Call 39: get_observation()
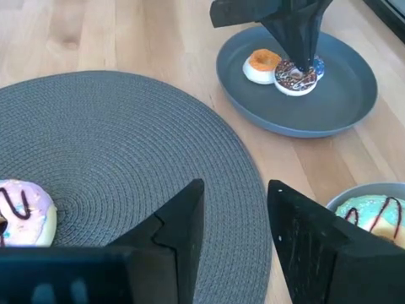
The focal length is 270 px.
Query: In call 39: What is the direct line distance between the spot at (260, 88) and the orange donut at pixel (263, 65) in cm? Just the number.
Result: 2.7
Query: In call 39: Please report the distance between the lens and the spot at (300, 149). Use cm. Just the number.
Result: 28.6
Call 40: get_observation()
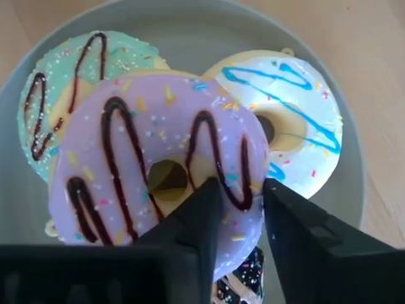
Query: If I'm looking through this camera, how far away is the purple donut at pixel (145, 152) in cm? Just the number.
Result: 9.2
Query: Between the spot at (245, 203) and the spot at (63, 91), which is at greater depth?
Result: spot at (63, 91)
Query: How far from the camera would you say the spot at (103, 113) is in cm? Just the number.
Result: 9.0
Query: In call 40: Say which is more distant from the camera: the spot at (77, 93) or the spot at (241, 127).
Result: spot at (77, 93)
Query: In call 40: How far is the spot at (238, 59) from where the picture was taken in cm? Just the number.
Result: 13.2
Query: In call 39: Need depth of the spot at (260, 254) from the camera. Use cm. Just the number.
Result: 22.4
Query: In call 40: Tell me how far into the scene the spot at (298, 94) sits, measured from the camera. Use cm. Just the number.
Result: 13.2
